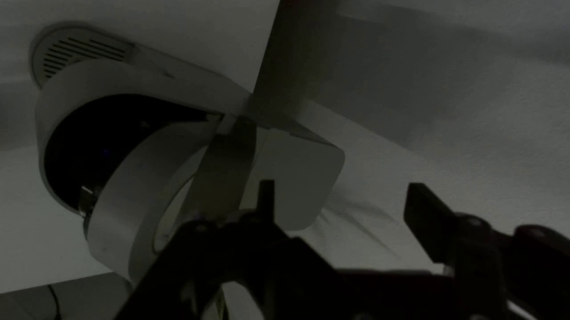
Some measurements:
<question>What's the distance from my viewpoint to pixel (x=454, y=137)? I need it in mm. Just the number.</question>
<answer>526</answer>
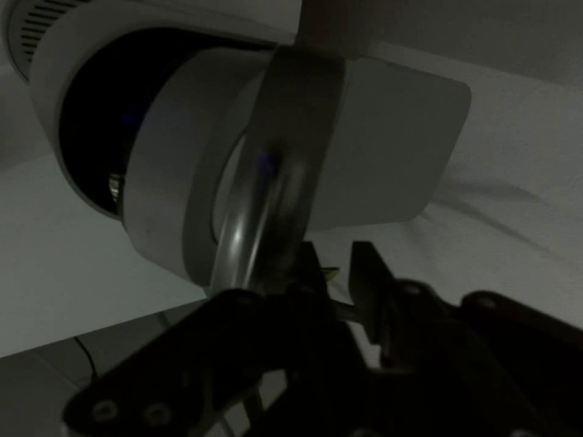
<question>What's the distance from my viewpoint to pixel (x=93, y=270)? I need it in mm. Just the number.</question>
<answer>577</answer>
